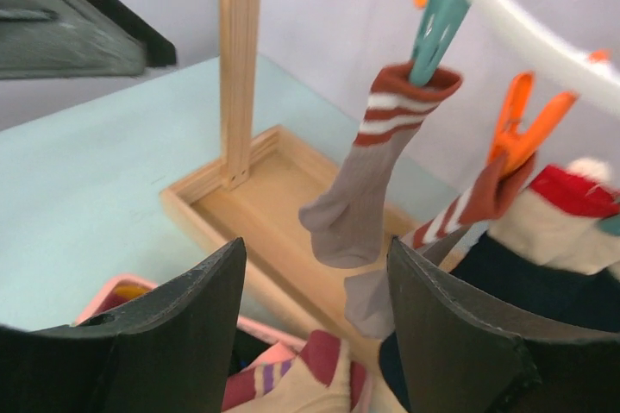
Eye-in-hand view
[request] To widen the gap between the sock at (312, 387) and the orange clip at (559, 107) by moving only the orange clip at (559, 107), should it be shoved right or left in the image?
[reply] right
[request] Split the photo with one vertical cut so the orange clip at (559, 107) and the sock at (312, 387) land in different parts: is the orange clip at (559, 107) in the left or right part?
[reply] right
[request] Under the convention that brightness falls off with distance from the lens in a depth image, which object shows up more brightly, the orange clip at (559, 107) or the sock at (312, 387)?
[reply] the orange clip
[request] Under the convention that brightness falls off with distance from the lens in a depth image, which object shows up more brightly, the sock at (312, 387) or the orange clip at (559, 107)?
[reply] the orange clip
